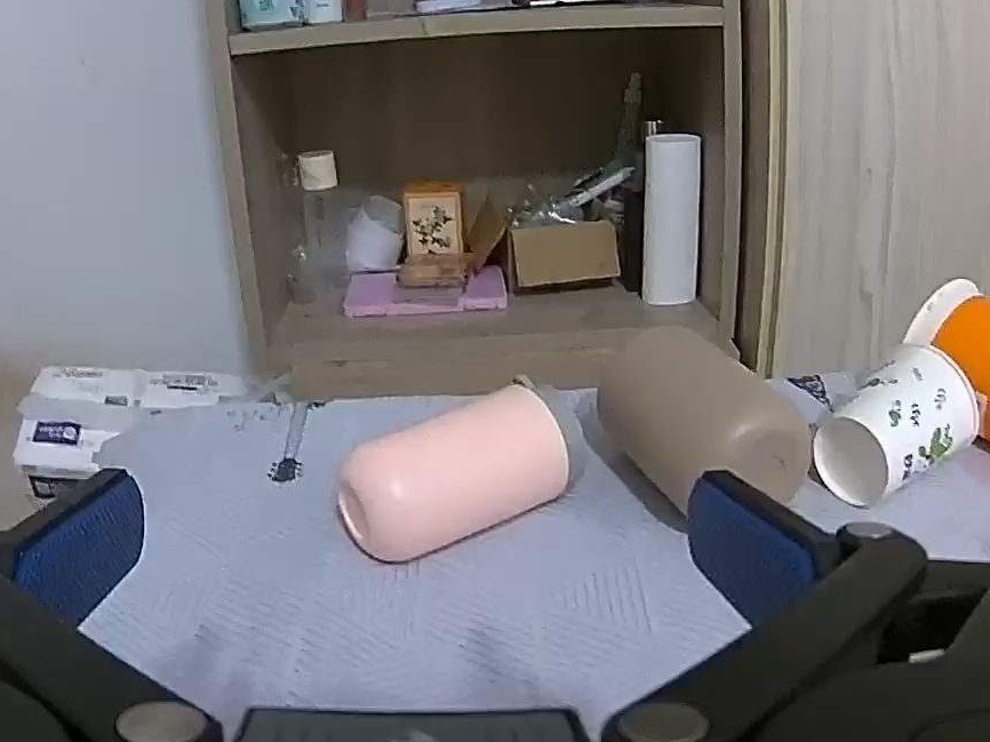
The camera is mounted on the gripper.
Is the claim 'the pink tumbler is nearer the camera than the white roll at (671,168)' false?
no
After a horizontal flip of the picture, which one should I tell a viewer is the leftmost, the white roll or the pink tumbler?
the white roll
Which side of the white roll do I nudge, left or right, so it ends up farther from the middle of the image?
left
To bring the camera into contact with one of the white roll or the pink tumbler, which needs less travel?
the pink tumbler
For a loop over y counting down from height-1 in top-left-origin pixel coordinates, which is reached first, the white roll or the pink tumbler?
the pink tumbler
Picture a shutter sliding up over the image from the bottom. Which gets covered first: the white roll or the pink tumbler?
the pink tumbler
